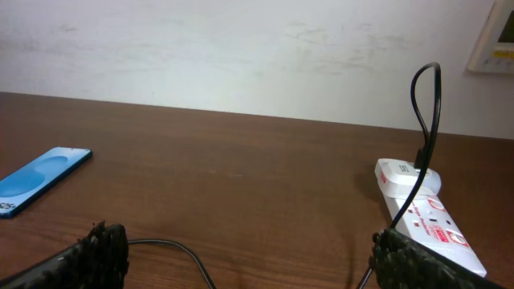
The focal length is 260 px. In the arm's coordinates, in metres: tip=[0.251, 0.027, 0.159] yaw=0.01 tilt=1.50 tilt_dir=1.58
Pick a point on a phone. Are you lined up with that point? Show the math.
Phone: pixel (30, 181)
Going straight down, the gripper lands: below the image
Offset right in the image ≈ -0.322 m
Offset up in the image ≈ 0.233 m
Image right, in the arm's axes = (cos(yaw), sin(yaw)) = (cos(0.01), sin(0.01)) = (1.000, 0.010)
Image up, in the arm's axes = (-sin(yaw), cos(yaw)) = (-0.010, 1.000)
Move = offset right × image right + offset up × image up = -0.322 × (1.000, 0.010) + 0.233 × (-0.010, 1.000) = (-0.324, 0.230) m
Target = tip + move = (0.251, 0.027) + (-0.324, 0.230) = (-0.073, 0.257) m
Distance to move = √((-0.324)² + 0.230²) = 0.397 m
Lined up (within 0.02 m)? 0.397 ≥ 0.02, so no
